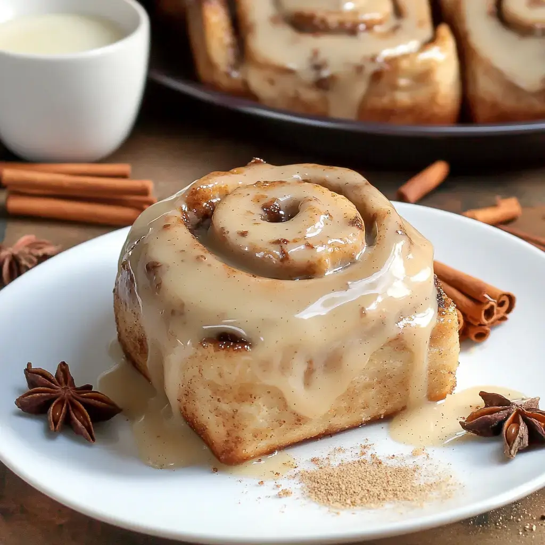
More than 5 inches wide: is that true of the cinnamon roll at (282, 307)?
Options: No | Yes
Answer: No
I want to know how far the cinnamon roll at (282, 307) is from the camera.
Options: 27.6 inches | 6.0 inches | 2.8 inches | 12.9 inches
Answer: 12.9 inches
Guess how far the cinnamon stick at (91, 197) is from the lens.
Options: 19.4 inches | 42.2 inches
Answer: 19.4 inches
